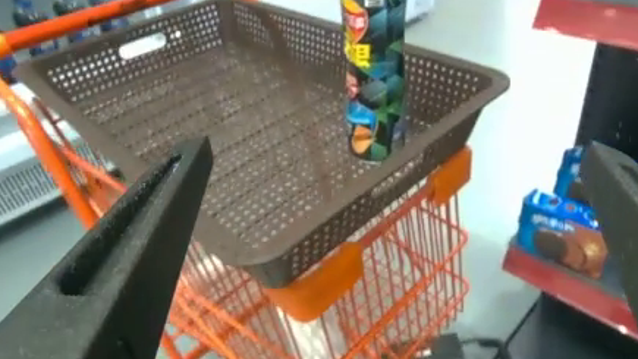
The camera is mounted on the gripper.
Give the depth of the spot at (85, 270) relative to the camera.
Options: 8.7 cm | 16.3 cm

8.7 cm

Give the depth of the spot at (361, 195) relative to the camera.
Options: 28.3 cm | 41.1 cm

41.1 cm

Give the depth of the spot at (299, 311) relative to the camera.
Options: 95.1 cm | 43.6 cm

43.6 cm

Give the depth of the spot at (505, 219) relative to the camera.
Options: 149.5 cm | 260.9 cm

149.5 cm

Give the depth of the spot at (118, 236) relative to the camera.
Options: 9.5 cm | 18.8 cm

9.5 cm

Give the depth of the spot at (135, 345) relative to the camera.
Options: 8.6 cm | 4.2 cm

8.6 cm

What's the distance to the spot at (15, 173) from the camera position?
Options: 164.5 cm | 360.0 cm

164.5 cm

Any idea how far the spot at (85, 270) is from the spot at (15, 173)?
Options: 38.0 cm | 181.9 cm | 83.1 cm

181.9 cm

